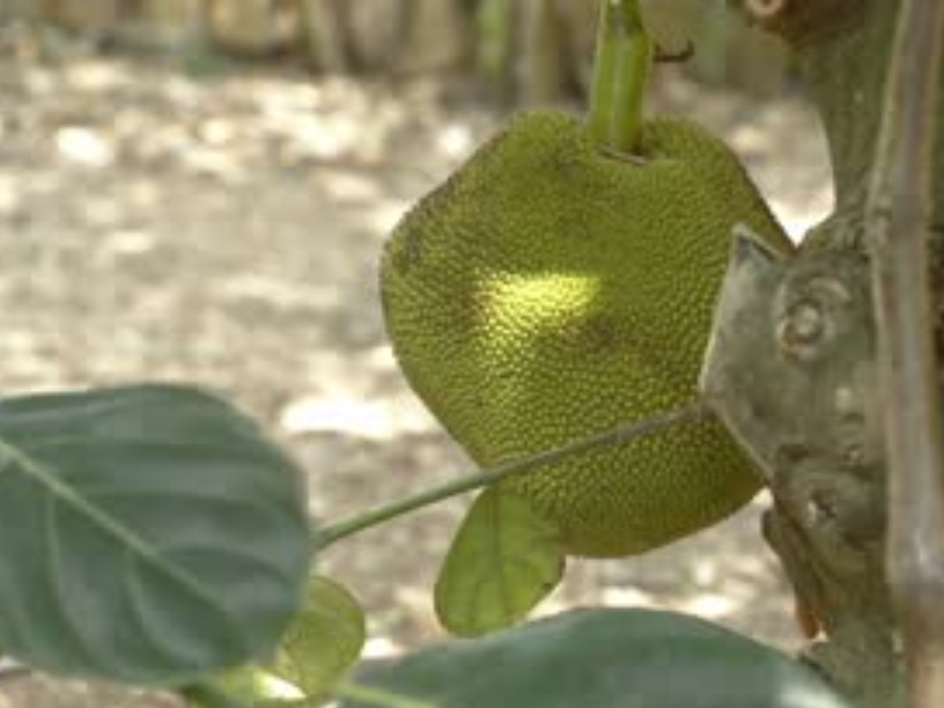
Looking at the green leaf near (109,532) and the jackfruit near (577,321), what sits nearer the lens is the green leaf.
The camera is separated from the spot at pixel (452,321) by 1.64 metres.
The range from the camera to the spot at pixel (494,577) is 1.63 metres.
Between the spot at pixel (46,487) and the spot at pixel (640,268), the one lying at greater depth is the spot at pixel (640,268).
